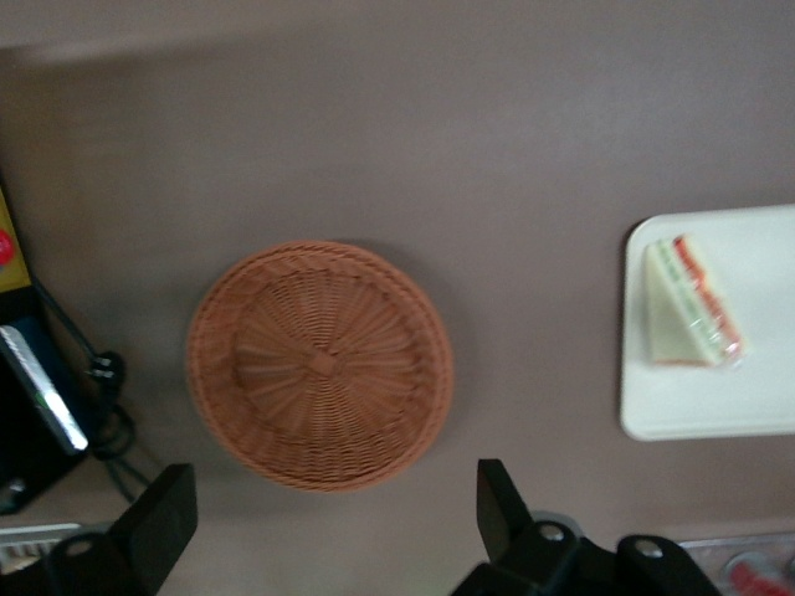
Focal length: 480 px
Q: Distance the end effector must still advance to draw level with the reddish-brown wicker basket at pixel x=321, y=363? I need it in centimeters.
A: Approx. 39.4cm.
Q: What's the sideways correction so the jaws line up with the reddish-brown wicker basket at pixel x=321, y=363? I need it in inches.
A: 3.1in to the left, approximately.
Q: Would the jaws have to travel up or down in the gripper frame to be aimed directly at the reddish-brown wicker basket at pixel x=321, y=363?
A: Move down.
